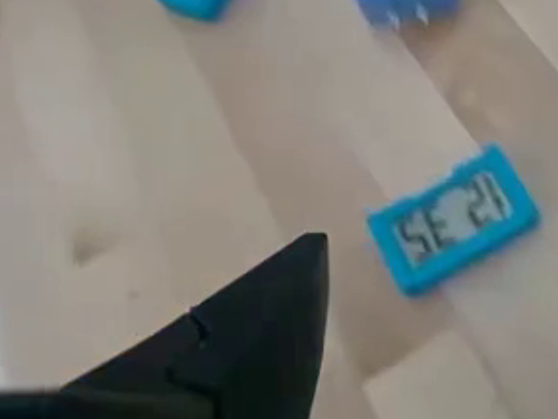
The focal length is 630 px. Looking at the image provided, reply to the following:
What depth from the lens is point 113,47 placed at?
1.165 ft

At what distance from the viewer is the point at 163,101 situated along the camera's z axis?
0.332 metres

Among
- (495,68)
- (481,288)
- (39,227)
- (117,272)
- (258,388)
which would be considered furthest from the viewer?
(39,227)

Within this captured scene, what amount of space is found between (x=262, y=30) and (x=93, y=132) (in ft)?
0.333

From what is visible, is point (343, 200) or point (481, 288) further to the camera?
point (343, 200)

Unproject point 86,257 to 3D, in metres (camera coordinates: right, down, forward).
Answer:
(-0.089, 0.021, 0.323)

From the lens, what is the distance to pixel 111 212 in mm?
325

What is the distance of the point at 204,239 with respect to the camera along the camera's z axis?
30.1cm

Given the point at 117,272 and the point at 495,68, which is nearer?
the point at 495,68

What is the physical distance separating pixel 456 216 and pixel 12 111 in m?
0.251

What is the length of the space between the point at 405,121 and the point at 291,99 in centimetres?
5.8

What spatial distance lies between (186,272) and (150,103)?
93mm

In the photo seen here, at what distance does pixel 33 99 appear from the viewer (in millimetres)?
365

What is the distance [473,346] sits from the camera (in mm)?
241

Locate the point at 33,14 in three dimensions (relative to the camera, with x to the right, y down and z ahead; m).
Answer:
(-0.138, -0.113, 0.385)

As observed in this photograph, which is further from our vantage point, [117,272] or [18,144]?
[18,144]

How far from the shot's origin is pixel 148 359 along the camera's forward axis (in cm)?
6.9

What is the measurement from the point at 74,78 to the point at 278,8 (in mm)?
118

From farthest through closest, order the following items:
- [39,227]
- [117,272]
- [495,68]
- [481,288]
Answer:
[39,227], [117,272], [495,68], [481,288]

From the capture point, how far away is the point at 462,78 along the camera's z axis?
0.894ft

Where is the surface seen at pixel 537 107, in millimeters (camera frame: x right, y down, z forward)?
(112, -44, 255)

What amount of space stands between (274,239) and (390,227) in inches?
2.27

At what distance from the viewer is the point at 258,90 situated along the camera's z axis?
12.29 inches
